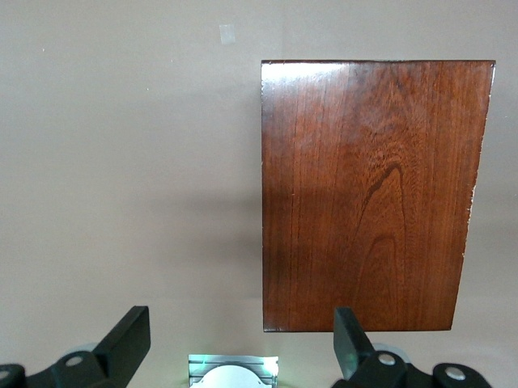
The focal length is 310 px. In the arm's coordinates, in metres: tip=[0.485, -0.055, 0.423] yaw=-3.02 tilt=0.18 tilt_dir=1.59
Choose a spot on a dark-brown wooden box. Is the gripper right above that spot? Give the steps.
Dark-brown wooden box: at (373, 143)
Spot straight below the gripper: (260, 168)
Offset right in the image ≈ 0.137 m
Offset up in the image ≈ 0.064 m
Image right, in the arm's axes = (cos(yaw), sin(yaw)) = (cos(-3.02), sin(-3.02)) = (-0.993, -0.121)
Image up, in the arm's axes = (-sin(yaw), cos(yaw)) = (0.121, -0.993)
Move = offset right · image right + offset up · image up = 0.137 · (-0.993, -0.121) + 0.064 · (0.121, -0.993) = (-0.128, -0.080) m
Goal = tip + move = (0.485, -0.055) + (-0.128, -0.080) = (0.357, -0.135) m
Length of the move = √((-0.128)² + (-0.080)²) = 0.151 m
Lined up (within 0.02 m)? 0.151 ≥ 0.02, so no
